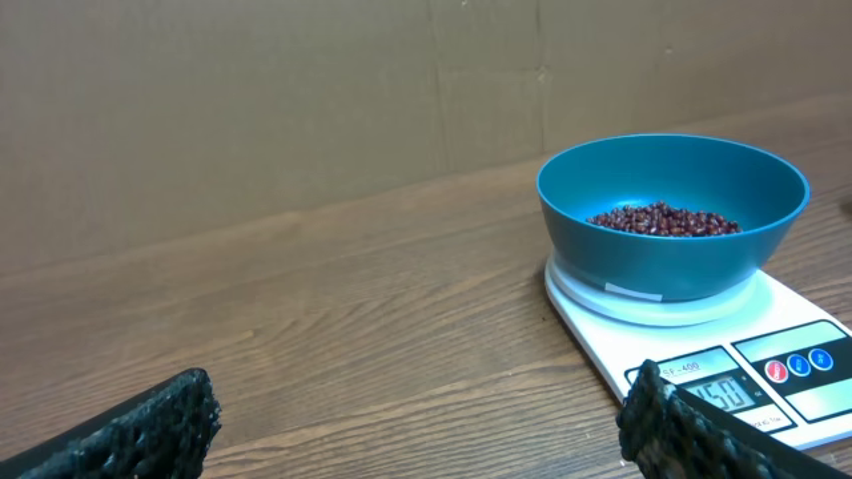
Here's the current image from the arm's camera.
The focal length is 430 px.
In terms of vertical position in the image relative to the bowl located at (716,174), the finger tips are further down.
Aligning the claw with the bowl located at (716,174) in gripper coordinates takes 9.2 inches right and 1.3 inches down.
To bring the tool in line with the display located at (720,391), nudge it right.
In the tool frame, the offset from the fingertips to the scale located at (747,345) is 8.0 inches right, 4.2 inches down and 5.7 inches forward.
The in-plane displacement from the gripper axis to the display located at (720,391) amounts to 6.8 inches right and 4.6 inches down.
